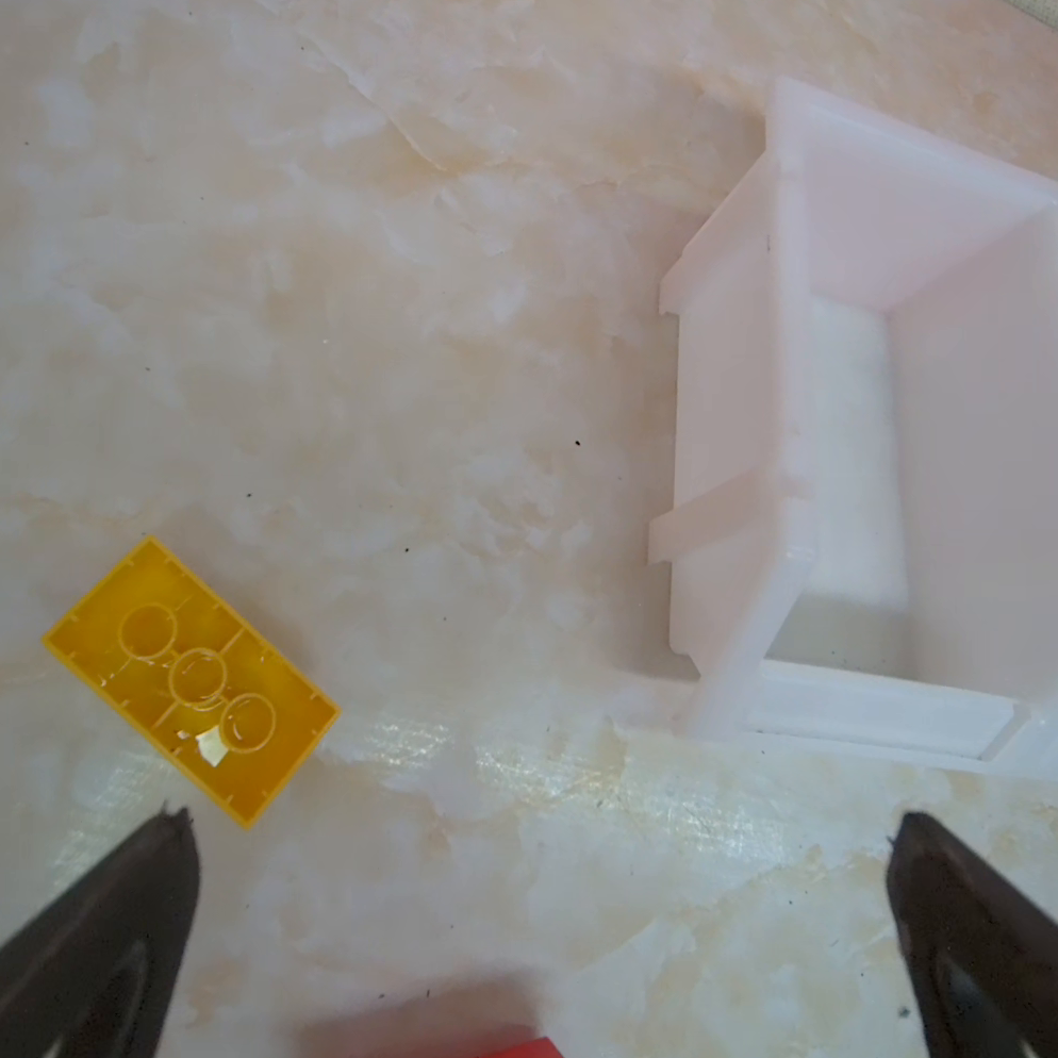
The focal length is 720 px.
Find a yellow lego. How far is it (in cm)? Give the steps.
Pixel: (154, 641)
Edges: (95, 588), (295, 770)
Span in the image = sqrt((295 - 95)**2 + (770 - 588)**2) = 270 px
Real span ~ 6.4 cm
Distance = focal length * real span / span in the image = 720 * 6.4 / 270 = 17.1 cm
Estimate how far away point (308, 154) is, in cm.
25.1
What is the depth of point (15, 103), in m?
0.224
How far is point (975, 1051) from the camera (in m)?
0.079
